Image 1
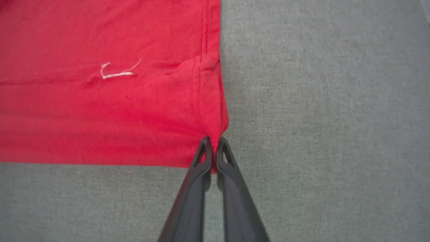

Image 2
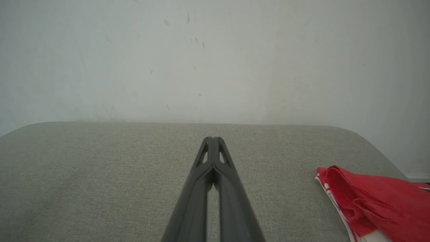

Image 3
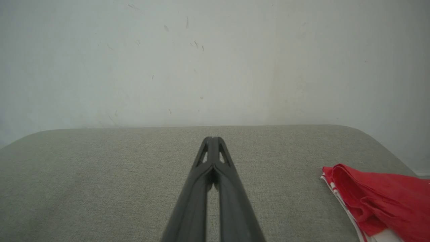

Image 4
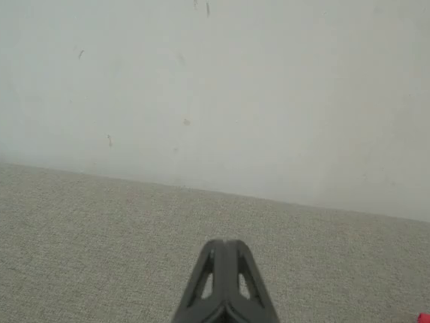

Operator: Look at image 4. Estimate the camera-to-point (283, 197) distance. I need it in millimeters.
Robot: 589
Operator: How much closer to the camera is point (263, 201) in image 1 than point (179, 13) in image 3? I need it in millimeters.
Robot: 298
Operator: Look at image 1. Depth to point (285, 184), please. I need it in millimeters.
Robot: 143
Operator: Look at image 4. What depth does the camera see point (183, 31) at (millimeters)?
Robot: 504
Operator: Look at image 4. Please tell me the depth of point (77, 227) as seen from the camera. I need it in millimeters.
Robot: 361
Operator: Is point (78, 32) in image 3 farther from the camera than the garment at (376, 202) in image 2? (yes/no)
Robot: yes
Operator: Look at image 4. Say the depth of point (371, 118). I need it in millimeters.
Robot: 507
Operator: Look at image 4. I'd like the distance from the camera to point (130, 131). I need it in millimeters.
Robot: 588
